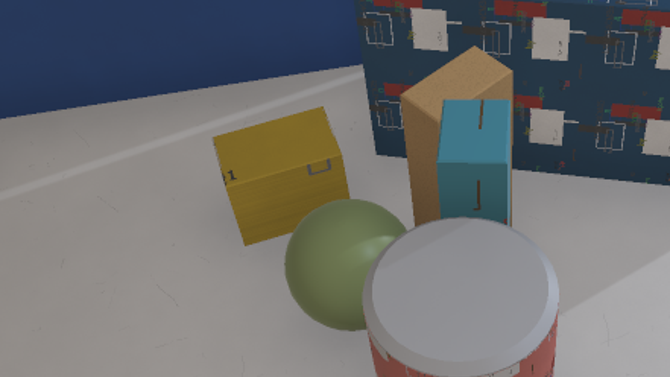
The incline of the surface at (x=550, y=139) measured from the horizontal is 90°.
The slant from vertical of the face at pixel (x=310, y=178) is 0°.
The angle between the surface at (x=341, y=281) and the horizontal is 51°.
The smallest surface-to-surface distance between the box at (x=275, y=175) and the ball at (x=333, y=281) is 2.5 centimeters.
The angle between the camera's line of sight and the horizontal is 48°.
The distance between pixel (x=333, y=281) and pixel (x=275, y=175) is 7.9 centimeters.
